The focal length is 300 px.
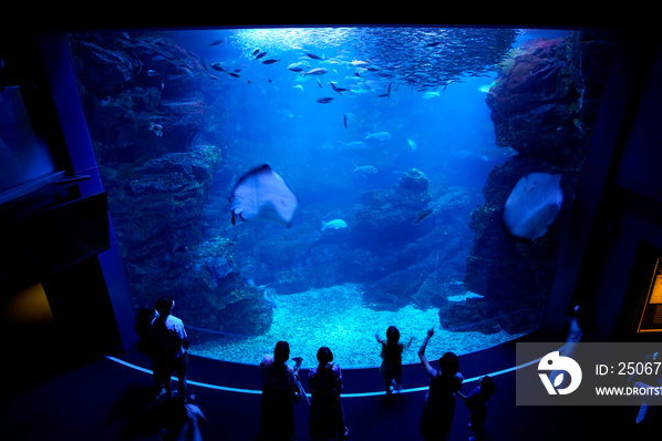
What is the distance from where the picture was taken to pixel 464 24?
9.69ft

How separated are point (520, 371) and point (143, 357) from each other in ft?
18.7

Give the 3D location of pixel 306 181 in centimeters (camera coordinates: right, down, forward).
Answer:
(-193, -314, 2357)

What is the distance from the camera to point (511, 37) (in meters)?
8.79

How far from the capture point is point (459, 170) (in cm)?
3169

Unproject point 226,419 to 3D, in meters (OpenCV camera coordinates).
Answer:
(-1.25, 2.39, 3.73)

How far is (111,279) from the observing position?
4.62 metres

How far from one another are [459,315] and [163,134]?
34.3ft

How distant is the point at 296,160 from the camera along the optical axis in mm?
25343

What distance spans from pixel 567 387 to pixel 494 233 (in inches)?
188

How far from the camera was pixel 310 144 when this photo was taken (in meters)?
27.0

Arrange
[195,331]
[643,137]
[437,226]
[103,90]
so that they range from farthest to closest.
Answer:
1. [437,226]
2. [195,331]
3. [103,90]
4. [643,137]

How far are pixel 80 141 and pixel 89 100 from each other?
14.8 ft

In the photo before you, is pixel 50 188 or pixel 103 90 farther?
pixel 103 90

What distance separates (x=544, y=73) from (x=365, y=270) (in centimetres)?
1027

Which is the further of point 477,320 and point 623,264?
point 477,320

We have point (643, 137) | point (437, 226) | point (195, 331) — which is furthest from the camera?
point (437, 226)

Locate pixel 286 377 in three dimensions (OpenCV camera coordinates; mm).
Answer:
(-426, 1501, 2942)

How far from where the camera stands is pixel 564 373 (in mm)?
3983

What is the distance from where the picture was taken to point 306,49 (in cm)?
2300

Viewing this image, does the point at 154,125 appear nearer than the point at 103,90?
No

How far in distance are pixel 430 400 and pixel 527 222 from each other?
10.7 feet

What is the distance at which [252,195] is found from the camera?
4907 millimetres
